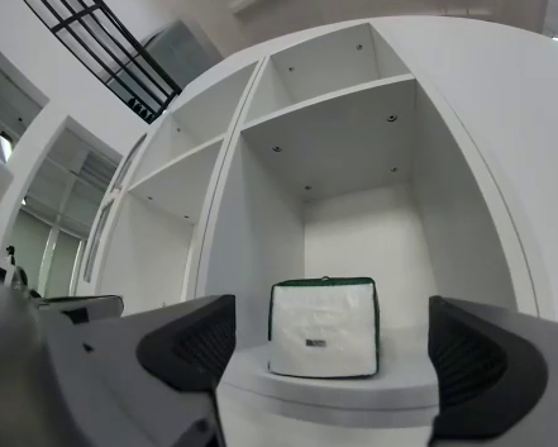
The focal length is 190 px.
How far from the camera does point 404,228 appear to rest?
1.035 ft

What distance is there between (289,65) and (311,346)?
0.565 metres

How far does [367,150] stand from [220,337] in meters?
0.309

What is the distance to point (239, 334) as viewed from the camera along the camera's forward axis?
0.216 meters

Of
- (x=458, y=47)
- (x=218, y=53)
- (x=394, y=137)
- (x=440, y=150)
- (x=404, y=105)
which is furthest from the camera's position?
(x=218, y=53)

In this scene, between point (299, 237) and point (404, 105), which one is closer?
point (404, 105)

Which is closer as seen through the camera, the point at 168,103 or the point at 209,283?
the point at 209,283

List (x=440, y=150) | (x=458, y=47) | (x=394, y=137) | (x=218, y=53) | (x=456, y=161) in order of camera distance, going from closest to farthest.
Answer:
(x=456, y=161) < (x=440, y=150) < (x=394, y=137) < (x=458, y=47) < (x=218, y=53)

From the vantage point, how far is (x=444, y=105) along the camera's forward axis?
0.396 feet

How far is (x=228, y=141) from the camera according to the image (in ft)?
0.925

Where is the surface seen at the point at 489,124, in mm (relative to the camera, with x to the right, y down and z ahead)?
(476, -230, 240)

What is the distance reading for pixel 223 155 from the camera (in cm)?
27.2

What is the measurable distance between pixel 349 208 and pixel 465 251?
26.9cm

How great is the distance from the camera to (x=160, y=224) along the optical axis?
55.8 cm

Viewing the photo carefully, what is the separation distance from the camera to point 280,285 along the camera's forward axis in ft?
0.529

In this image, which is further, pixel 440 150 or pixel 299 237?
pixel 299 237

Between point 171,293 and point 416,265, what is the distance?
643 millimetres

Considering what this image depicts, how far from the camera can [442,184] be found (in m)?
0.163

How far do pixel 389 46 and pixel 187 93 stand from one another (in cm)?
233.2

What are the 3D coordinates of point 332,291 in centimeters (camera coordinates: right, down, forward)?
(3.8, 5.2, 13.8)

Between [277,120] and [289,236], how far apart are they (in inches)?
8.05

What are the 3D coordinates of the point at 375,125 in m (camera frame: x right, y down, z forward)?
(0.133, -0.141, 0.229)

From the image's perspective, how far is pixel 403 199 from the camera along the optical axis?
33.3 cm
